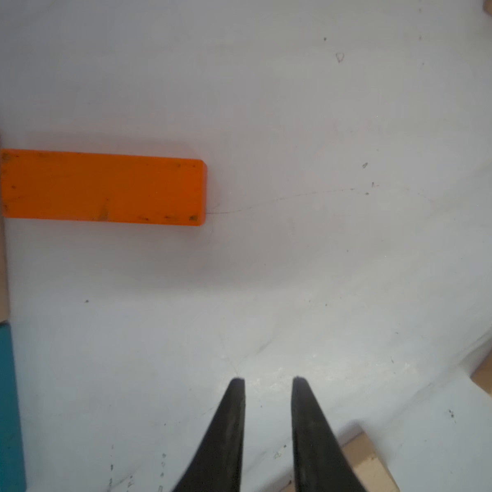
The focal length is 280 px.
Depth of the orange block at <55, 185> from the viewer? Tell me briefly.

Close to 4.9 inches.

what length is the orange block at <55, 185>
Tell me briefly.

Roughly 3.6 inches at its longest.

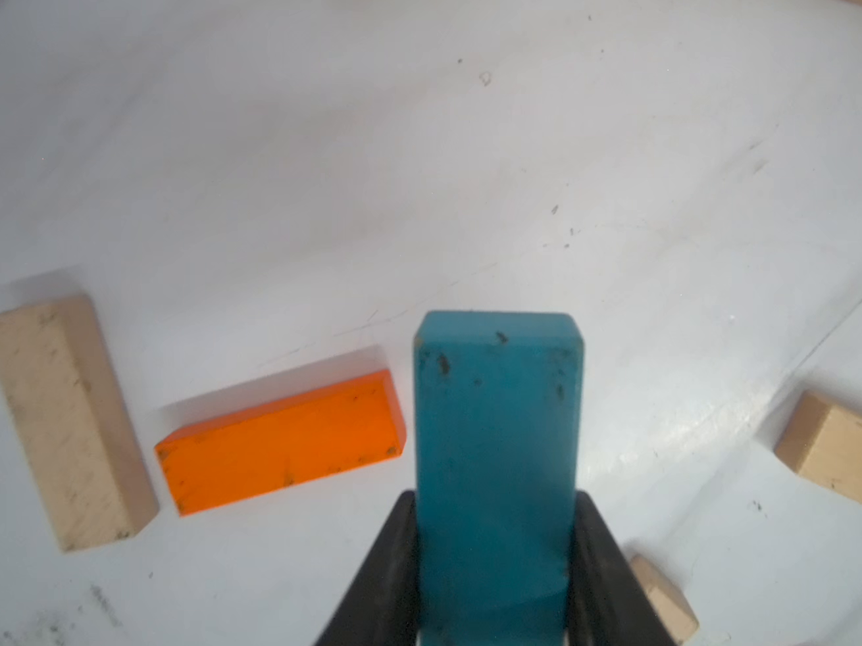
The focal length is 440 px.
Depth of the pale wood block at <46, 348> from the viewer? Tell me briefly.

Close to 6.3 inches.

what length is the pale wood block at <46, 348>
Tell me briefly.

Roughly 3.5 inches at its longest.

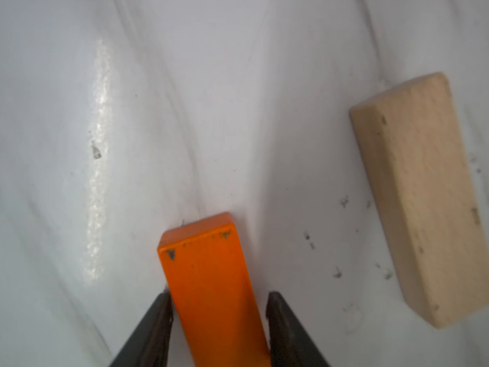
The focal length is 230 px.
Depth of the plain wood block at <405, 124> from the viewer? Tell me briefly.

Close to 3.2 inches.

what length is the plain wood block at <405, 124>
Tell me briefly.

Roughly 3.5 inches at its longest.

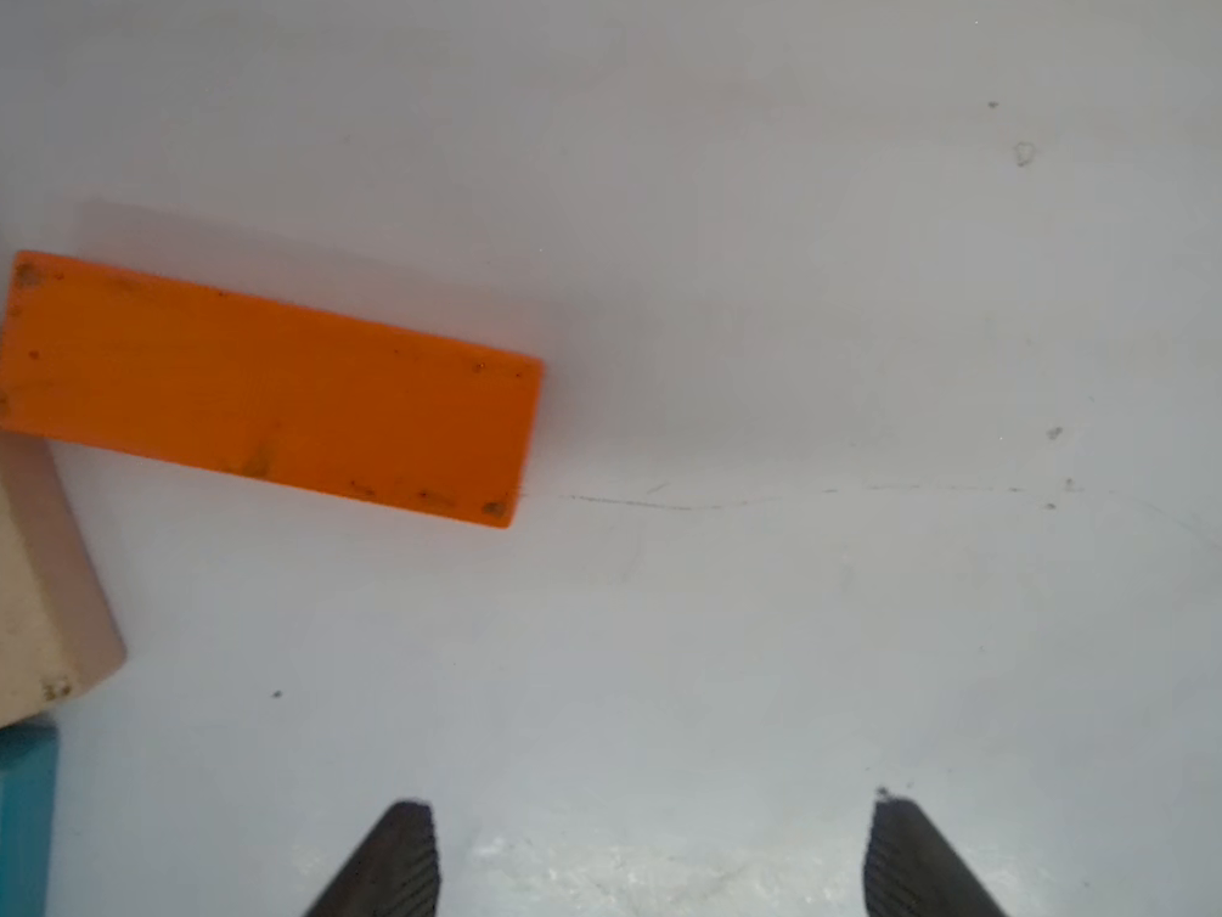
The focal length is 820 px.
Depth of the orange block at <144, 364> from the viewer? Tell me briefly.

Close to 5.5 inches.

